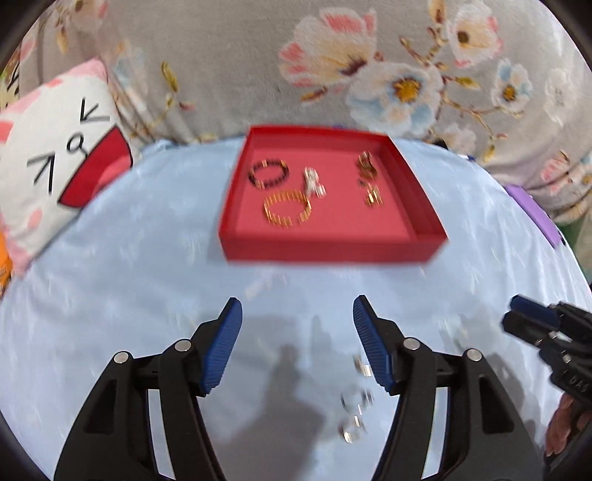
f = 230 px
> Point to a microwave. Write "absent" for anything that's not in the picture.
absent
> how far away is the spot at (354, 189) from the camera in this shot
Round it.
around 32 cm
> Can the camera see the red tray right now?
yes
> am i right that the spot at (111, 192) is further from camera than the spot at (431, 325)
yes
